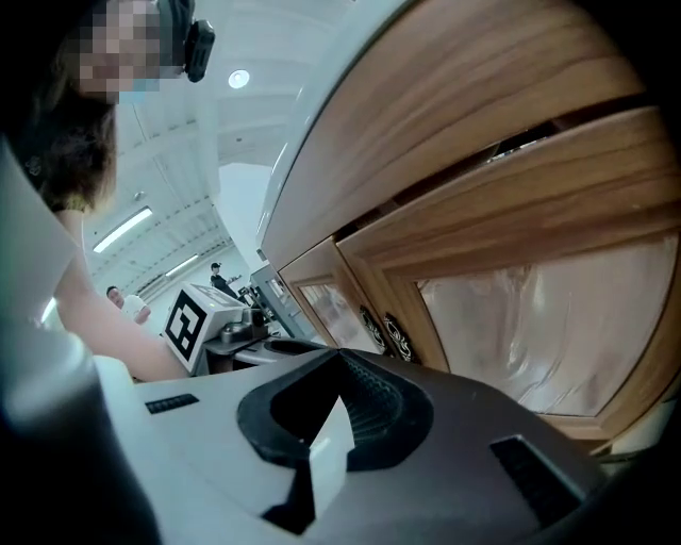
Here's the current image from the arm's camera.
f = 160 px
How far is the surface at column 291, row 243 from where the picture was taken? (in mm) That's 224 mm.
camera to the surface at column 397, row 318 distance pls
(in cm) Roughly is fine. About 14 cm from the camera.
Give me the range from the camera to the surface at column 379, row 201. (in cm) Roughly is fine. It's 9 cm away.
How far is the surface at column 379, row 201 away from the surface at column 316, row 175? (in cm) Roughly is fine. That's roughly 6 cm.
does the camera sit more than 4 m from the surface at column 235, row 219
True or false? False.
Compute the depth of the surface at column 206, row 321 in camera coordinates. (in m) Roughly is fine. 0.12 m or so.
